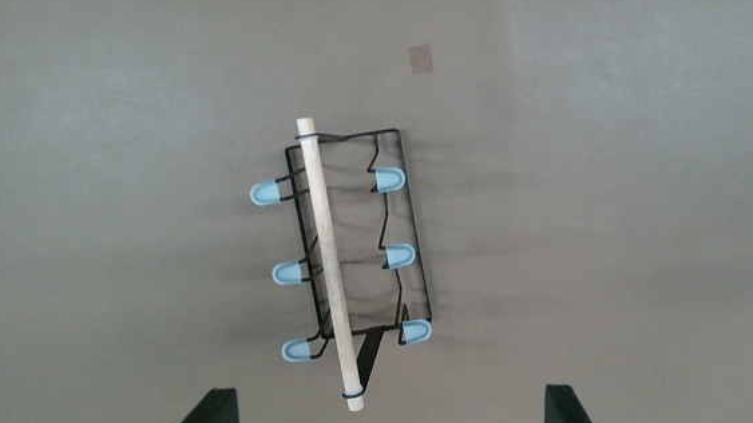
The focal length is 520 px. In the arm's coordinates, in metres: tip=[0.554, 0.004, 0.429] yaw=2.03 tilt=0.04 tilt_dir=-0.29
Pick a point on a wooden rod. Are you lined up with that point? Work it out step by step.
Wooden rod: at (325, 261)
Spot straight below the gripper: (428, 209)
Offset right in the image ~ -0.080 m
Offset up in the image ~ -0.018 m
Image right, in the arm's axes = (cos(yaw), sin(yaw)) = (cos(2.03), sin(2.03)) = (-0.443, 0.896)
Image up, in the arm's axes = (-sin(yaw), cos(yaw)) = (-0.896, -0.443)
Move = offset right * image right + offset up * image up = -0.080 * (-0.443, 0.896) + (-0.018) * (-0.896, -0.443) = (0.052, -0.064) m
New position = tip + move = (0.554, 0.004) + (0.052, -0.064) = (0.606, -0.060) m
Length of the move = sqrt(0.052**2 + (-0.064)**2) = 0.082 m
Lined up (within 0.02 m)? 0.082 >= 0.02, so no
